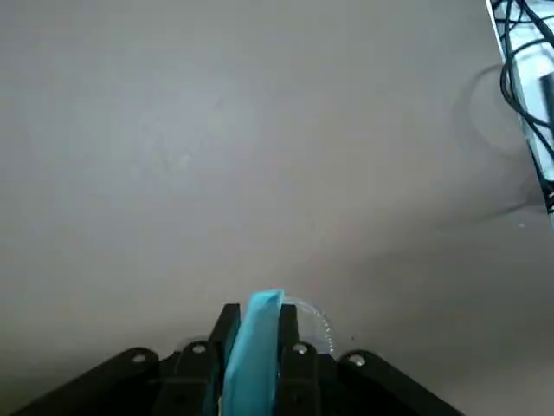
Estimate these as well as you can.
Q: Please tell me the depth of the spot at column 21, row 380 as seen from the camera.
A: Approximately 53.1 centimetres
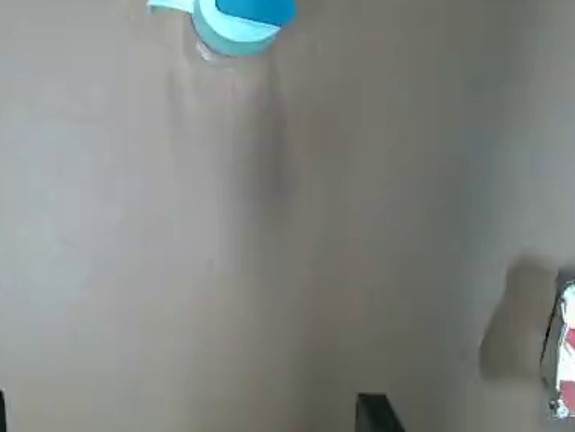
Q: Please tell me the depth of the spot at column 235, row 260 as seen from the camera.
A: Approximately 63.3 centimetres
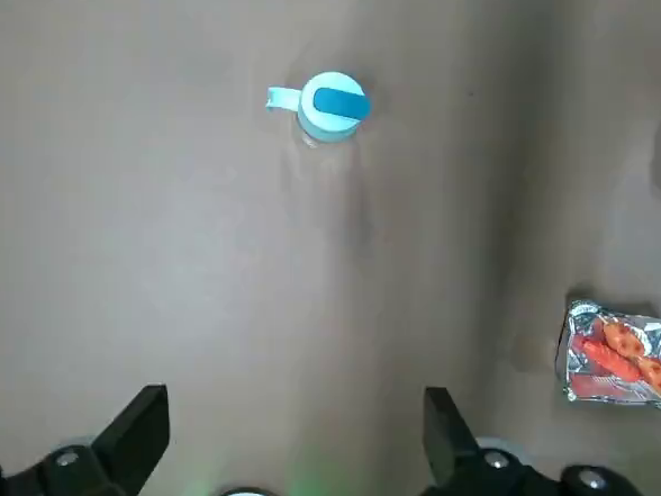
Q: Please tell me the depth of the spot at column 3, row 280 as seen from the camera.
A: Approximately 60.3 centimetres
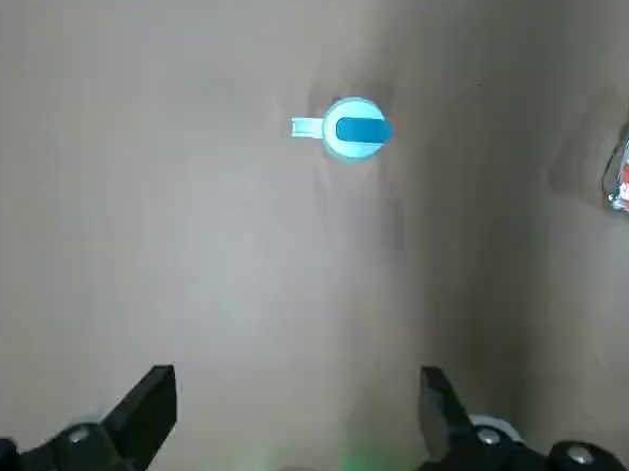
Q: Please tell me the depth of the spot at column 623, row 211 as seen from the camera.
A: Approximately 60.1 centimetres
